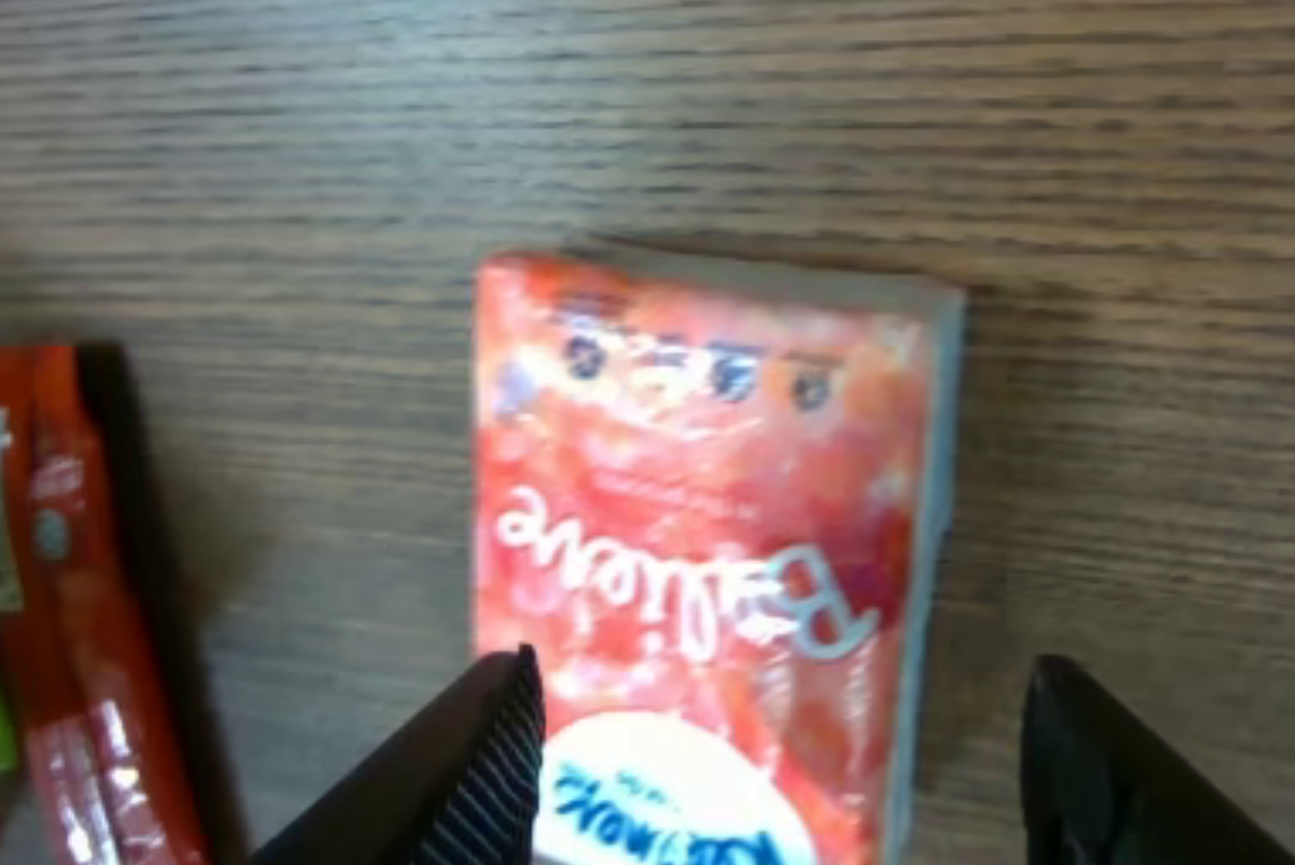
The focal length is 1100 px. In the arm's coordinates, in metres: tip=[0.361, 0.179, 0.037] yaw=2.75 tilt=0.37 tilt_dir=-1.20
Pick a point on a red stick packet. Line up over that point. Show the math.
Red stick packet: at (79, 663)
Spot straight below the gripper: (824, 618)
Offset right in the picture: about -0.125 m
Offset up in the picture: about -0.034 m
Picture right, in the arm's axes = (cos(yaw), sin(yaw)) = (cos(2.75), sin(2.75)) = (-0.924, 0.382)
Picture up, in the arm's axes = (-sin(yaw), cos(yaw)) = (-0.382, -0.924)
Move = offset right * picture right + offset up * picture up = -0.125 * (-0.924, 0.382) + (-0.034) * (-0.382, -0.924) = (0.128, -0.016) m
Target = tip + move = (0.361, 0.179) + (0.128, -0.016) = (0.489, 0.163) m
Distance to move = sqrt(0.128^2 + (-0.016)^2) = 0.129 m
Already lined up (within 0.02 m)? 0.129 >= 0.02, so no
